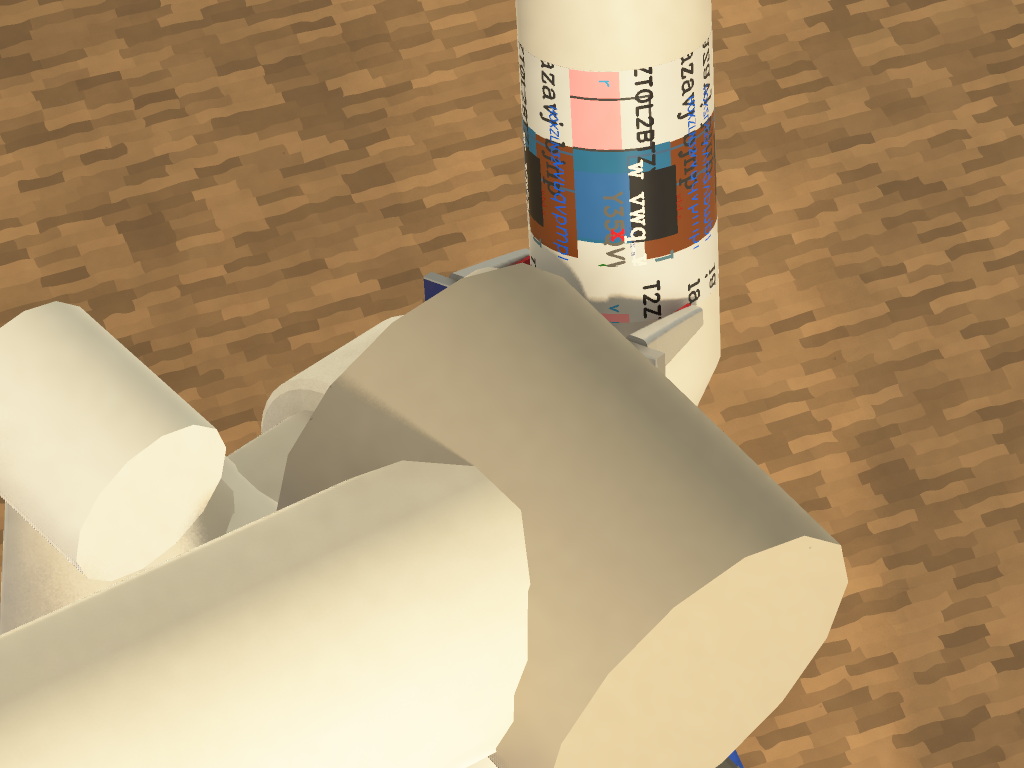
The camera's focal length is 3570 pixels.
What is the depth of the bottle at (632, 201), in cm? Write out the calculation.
Real size ≈ 7.5 cm
Opposite edges: (527, 205), (716, 199)
Apparent size = sqrt((716 - 527)^2 + (205 - 199)^2) = 189 px
Depth = focal length * real size / apparent size = 3570 * 7.5 / 189 = 141.7 cm
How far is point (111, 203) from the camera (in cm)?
315.3
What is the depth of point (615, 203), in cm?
138.8
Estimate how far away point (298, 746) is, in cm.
87.0
